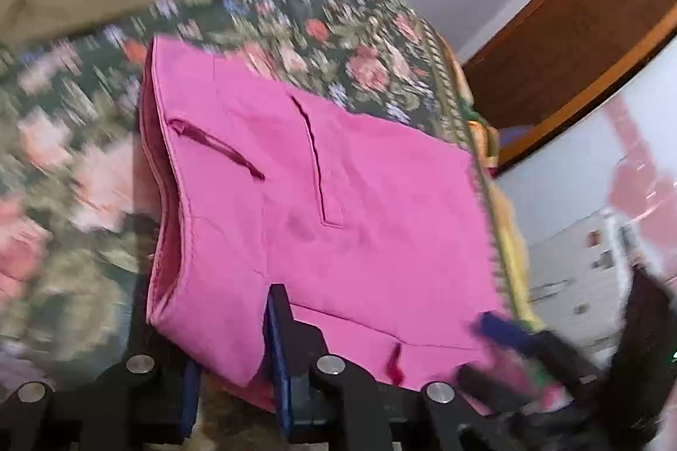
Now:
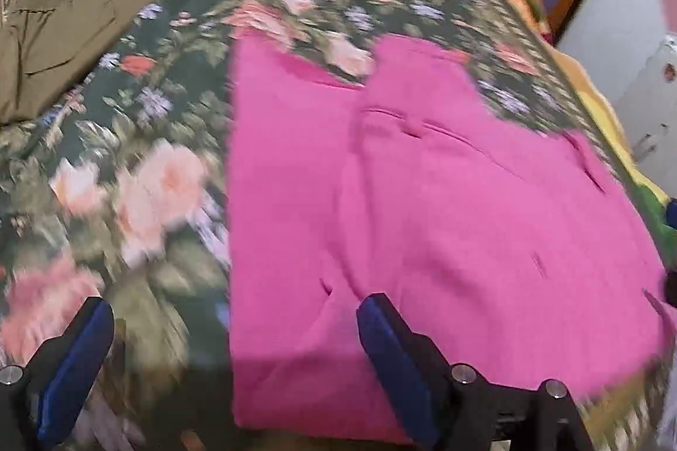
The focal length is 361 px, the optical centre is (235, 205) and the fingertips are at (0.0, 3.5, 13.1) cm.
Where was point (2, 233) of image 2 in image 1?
out of view
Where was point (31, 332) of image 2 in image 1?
out of view
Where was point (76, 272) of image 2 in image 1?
[20, 219]
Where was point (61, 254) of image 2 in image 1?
[10, 196]
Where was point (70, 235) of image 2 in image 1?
[25, 181]
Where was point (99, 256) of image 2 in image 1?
[46, 213]
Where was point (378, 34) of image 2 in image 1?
[349, 113]
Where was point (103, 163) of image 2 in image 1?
[76, 128]
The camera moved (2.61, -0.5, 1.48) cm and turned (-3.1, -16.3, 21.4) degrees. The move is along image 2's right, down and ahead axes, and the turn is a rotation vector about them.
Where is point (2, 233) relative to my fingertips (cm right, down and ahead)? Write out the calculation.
Same point in image 1: out of view, so can't triangulate
Depth ~ 24.0 cm
Right of the camera ~ -18.3 cm
Down from the camera ~ 2.2 cm
From the fingertips = (right, down, depth) - fingertips = (-18.3, 2.2, 24.0) - (0.0, 3.5, 13.1) = (-18.3, -1.3, 10.9) cm
Between the fingers? no
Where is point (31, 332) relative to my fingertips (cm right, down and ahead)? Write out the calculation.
Same point in image 1: out of view, so can't triangulate
Depth ~ 13.8 cm
Right of the camera ~ -9.3 cm
Down from the camera ~ 5.8 cm
From the fingertips = (right, down, depth) - fingertips = (-9.3, 5.8, 13.8) - (0.0, 3.5, 13.1) = (-9.3, 2.3, 0.7) cm
Between the fingers? no
